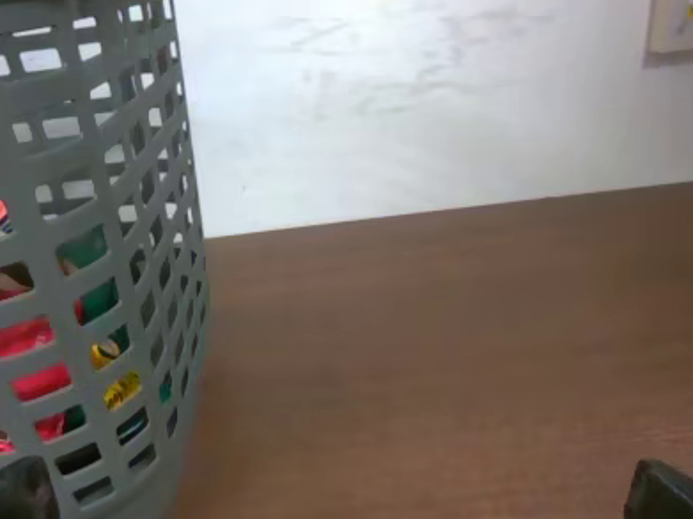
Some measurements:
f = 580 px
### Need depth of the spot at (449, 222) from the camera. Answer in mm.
Its depth is about 605 millimetres.

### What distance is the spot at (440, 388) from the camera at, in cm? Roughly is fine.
The camera is 37 centimetres from the spot at (440, 388).

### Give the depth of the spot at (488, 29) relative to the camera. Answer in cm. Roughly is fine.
Somewhere near 55 centimetres.

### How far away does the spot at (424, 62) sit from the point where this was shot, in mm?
560 millimetres from the camera.

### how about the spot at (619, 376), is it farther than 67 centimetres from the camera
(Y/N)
N

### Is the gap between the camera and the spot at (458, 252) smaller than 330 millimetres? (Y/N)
N

